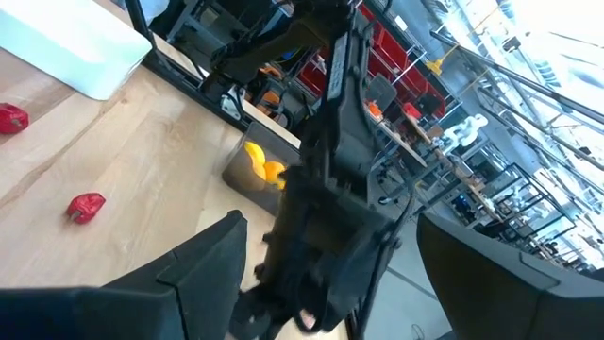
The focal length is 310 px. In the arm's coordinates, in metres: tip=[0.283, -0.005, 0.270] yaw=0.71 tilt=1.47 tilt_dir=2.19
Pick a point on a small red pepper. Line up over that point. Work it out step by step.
Small red pepper: at (87, 203)
Where the gripper would land: below the image
Gap right in the image ≈ -0.114 m
Gap up in the image ≈ 0.184 m
Image right, in the arm's axes = (cos(yaw), sin(yaw)) = (cos(0.71), sin(0.71)) = (0.758, 0.652)
Image up, in the arm's axes = (-sin(yaw), cos(yaw)) = (-0.652, 0.758)
Move = gap right × image right + gap up × image up = -0.114 × (0.758, 0.652) + 0.184 × (-0.652, 0.758) = (-0.206, 0.065) m
Goal = tip + move = (0.283, -0.005) + (-0.206, 0.065) = (0.077, 0.060) m
Distance to move = √((-0.206)² + 0.065²) = 0.216 m
Lined up before the move (within 0.02 m)? 0.216 ≥ 0.02, so no
